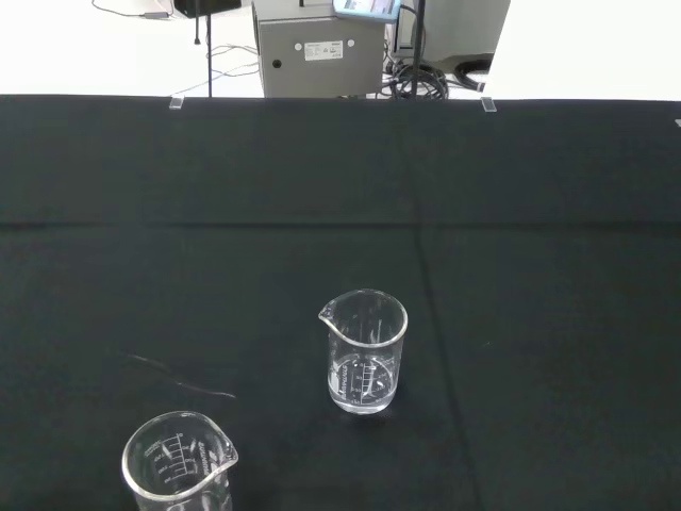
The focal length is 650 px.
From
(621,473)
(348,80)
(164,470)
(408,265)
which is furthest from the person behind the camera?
(348,80)

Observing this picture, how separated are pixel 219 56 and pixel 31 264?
2222 mm

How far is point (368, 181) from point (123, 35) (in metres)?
2.387

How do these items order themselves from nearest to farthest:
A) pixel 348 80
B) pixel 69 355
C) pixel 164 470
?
pixel 164 470 → pixel 69 355 → pixel 348 80

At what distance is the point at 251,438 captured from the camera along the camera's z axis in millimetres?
568

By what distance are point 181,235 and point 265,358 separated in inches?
8.65

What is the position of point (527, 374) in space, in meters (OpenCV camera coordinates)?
(0.179, 0.115, 0.636)

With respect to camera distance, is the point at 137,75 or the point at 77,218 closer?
the point at 77,218

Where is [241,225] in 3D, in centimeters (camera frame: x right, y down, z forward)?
(-12.5, -3.8, 79.3)

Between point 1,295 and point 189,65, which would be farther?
point 189,65

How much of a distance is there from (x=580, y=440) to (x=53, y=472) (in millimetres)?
450

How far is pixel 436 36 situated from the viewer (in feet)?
7.884

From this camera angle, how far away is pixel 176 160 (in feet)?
2.945

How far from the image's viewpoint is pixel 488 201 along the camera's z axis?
853 millimetres

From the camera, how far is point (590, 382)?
2.071ft

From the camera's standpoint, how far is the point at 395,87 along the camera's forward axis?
2.501 metres

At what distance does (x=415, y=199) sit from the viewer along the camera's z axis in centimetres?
85.1

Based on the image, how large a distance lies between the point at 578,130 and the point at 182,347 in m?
0.694

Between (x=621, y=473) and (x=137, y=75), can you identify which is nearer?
(x=621, y=473)

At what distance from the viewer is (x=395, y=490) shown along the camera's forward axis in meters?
0.538

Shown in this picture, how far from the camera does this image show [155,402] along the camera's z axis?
0.592m

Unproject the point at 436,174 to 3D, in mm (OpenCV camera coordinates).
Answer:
(129, -114, 899)

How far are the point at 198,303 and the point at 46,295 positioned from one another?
0.160 metres
